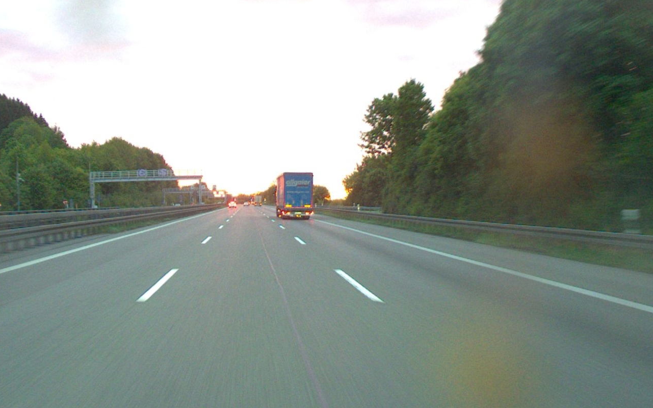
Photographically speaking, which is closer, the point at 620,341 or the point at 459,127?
the point at 620,341

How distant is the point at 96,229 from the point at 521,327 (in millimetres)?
34539

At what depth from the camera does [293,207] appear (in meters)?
71.6

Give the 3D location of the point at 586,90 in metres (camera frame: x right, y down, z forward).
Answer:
(9.76, -4.07, 31.69)

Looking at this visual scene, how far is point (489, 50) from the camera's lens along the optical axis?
38.4 m

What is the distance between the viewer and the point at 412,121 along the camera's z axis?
71.5 meters

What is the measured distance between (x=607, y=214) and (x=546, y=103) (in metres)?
10.9

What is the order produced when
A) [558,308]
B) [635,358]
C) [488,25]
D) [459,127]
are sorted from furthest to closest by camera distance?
1. [459,127]
2. [488,25]
3. [558,308]
4. [635,358]

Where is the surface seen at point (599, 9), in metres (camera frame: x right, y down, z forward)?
(10.57, -7.20, 32.67)

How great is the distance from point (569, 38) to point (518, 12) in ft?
14.1

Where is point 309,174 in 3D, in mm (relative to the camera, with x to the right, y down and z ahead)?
(-1512, -2458, 71768)

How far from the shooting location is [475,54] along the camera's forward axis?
41.1 metres

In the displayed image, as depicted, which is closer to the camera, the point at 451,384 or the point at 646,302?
the point at 451,384

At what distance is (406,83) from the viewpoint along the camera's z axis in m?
73.1

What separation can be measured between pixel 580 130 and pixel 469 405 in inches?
1131

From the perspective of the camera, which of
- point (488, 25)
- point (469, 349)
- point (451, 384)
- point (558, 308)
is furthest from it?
point (488, 25)

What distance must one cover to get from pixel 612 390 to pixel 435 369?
1592 millimetres

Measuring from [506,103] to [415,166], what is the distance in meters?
35.3

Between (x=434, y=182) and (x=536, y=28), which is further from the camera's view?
(x=434, y=182)

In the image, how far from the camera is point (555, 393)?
277 inches

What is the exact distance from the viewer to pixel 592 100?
32.9 m

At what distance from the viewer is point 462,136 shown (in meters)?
52.0

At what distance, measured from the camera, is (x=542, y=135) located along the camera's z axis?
36.0 meters
